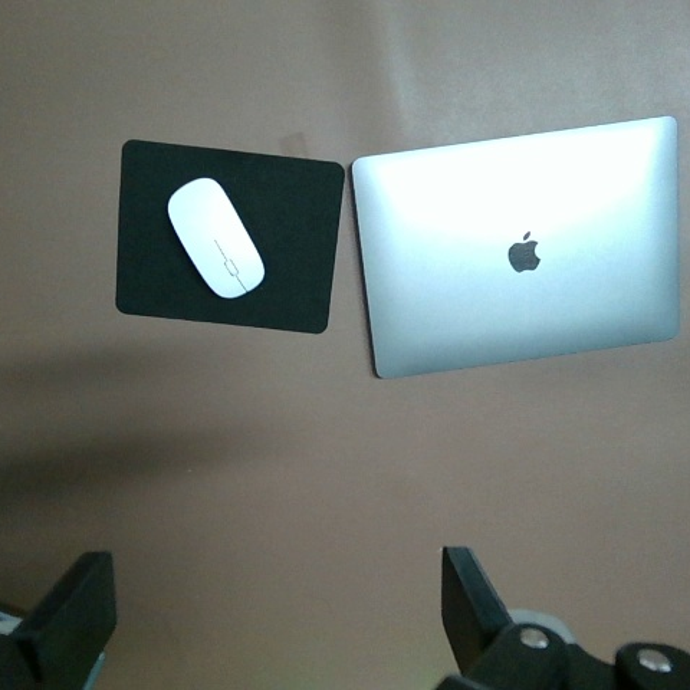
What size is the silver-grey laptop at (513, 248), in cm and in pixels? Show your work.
Real size: about 30.1 cm
Edge pixels: (364, 269), (676, 227)
Size in pixels = sqrt((676 - 364)^2 + (269 - 227)^2) = 315 px
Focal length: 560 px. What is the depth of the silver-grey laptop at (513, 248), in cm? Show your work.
Distance from the camera = focal length * real size / size in pixels = 560 * 30.1 / 315 = 53.5 cm
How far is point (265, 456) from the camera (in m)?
0.571
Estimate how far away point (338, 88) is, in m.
0.501
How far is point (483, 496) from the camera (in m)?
0.584
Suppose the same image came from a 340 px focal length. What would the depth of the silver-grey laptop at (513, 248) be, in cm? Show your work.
Distance from the camera = focal length * real size / size in pixels = 340 * 30.1 / 315 = 32.5 cm
